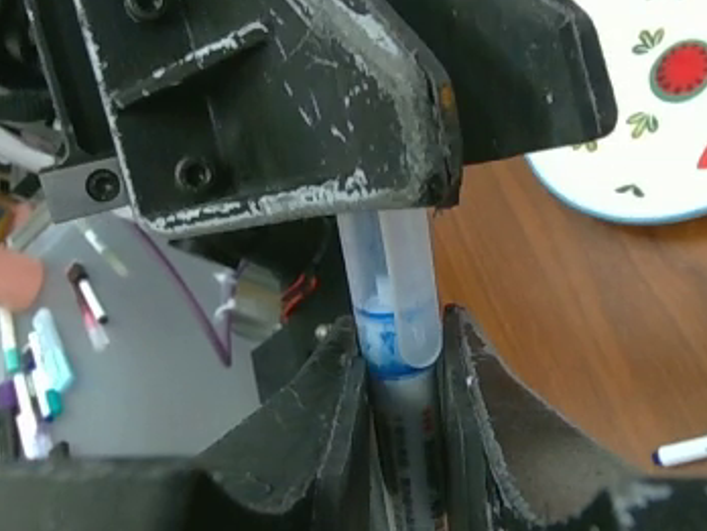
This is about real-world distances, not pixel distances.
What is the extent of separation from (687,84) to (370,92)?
420mm

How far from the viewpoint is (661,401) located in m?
0.41

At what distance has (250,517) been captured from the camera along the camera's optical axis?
0.134ft

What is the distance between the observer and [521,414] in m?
0.09

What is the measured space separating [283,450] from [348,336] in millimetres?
42

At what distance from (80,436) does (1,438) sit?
5.69 inches

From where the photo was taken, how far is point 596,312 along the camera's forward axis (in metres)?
0.45

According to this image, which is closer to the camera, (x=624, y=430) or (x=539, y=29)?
(x=539, y=29)

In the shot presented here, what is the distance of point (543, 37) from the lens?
8.3cm

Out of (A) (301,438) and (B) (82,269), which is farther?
(B) (82,269)

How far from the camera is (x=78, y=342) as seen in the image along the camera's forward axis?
2.736 feet

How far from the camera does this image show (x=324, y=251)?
1.967ft

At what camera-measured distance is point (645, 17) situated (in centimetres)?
47.6

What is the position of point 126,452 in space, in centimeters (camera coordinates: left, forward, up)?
(19.4, 71.4, -16.0)

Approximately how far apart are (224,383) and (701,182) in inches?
15.76

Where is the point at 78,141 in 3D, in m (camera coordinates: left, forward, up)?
(0.049, 0.147, 0.023)

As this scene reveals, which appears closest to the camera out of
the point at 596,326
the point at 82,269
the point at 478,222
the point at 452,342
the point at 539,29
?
the point at 539,29

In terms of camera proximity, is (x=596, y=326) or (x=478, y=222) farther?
(x=478, y=222)

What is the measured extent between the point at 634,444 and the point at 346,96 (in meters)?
0.38

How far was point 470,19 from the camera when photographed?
9.3 cm

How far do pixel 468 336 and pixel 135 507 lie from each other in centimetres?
9.0

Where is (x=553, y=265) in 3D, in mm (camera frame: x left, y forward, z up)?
(-122, 481, 0)

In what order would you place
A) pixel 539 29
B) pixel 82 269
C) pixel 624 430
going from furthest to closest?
pixel 82 269, pixel 624 430, pixel 539 29
